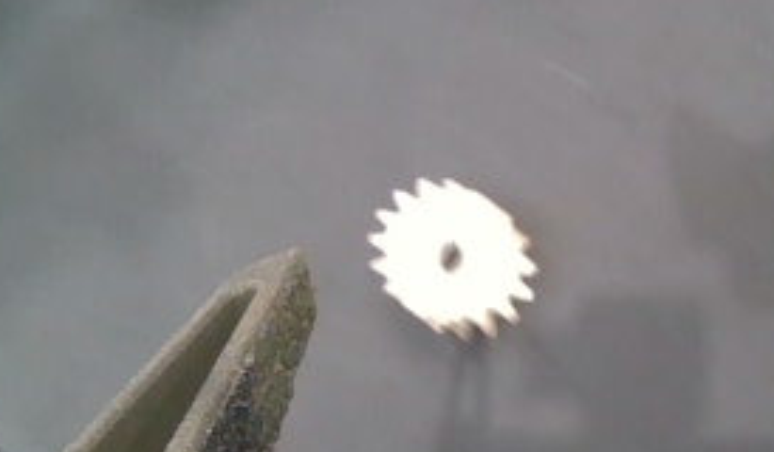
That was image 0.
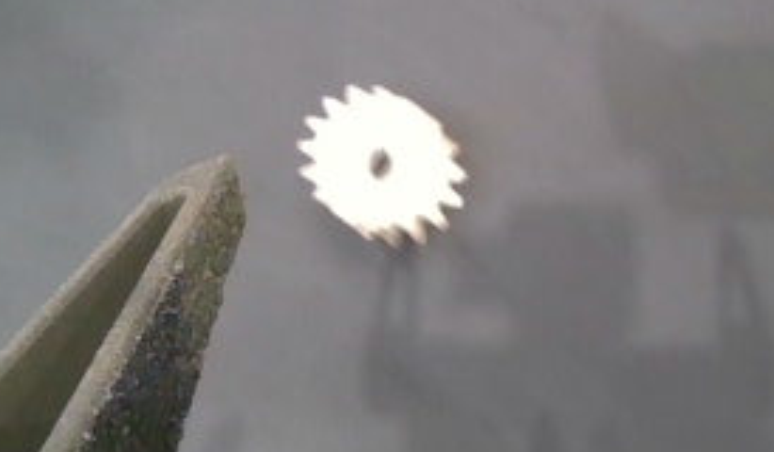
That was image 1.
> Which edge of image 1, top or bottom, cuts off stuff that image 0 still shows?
Top.
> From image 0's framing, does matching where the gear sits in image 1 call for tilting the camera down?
Yes.
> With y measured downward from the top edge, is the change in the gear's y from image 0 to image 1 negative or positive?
Negative.
